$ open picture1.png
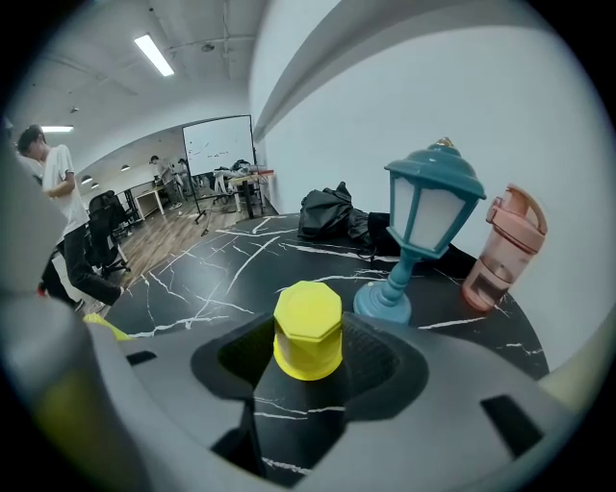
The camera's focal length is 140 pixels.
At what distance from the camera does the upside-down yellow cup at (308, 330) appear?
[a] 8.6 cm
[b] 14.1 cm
a

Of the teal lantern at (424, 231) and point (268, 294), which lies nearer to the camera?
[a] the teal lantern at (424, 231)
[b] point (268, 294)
a

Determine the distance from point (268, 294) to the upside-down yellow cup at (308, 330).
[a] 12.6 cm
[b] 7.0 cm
a

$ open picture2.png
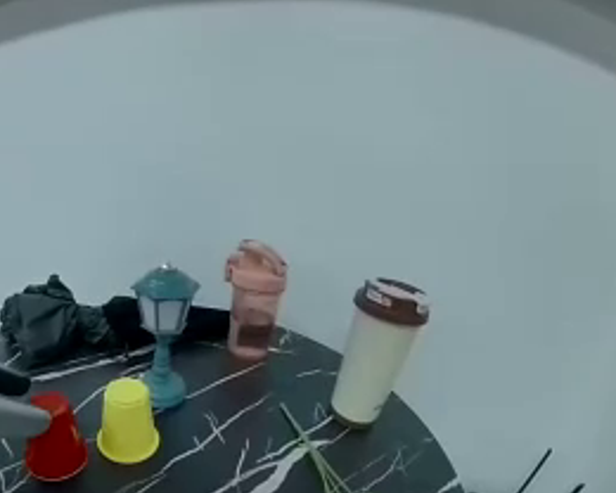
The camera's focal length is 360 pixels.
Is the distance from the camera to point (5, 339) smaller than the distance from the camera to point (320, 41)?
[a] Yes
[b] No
a

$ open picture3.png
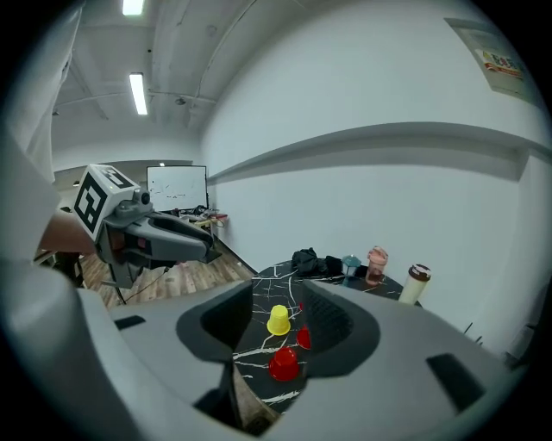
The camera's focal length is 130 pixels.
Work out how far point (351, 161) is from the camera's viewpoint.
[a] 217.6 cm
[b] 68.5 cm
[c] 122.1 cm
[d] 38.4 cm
b

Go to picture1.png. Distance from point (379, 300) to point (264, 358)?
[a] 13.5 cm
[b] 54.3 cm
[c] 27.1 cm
a

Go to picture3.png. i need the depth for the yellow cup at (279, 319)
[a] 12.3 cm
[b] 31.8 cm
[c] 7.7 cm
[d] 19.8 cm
b

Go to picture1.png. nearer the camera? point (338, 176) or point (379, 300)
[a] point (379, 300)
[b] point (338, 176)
a

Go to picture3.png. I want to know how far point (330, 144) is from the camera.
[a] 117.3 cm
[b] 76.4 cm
b

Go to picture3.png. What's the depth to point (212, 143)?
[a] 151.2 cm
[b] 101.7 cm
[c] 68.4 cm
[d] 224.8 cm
d

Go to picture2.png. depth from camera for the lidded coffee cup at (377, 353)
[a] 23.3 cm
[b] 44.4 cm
b

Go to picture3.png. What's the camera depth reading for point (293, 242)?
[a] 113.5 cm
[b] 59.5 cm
a

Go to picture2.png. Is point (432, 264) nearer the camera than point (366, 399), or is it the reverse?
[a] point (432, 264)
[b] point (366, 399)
b

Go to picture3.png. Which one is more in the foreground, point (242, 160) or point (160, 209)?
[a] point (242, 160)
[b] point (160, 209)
a

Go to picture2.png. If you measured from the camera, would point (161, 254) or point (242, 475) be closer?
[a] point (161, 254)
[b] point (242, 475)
b

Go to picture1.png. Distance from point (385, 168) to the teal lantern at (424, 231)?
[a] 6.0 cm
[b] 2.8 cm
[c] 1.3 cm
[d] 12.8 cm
a

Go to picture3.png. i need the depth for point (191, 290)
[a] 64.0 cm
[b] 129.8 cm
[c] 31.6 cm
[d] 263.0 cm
b

